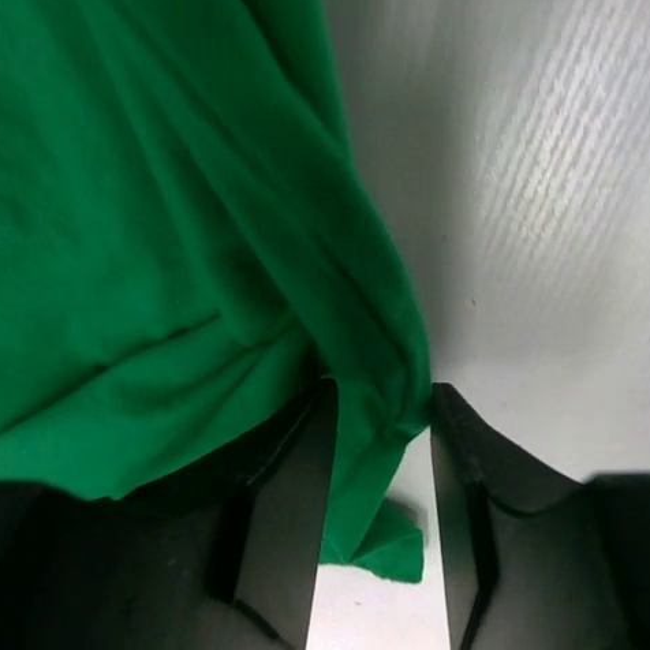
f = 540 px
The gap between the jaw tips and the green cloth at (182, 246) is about 65 millimeters.
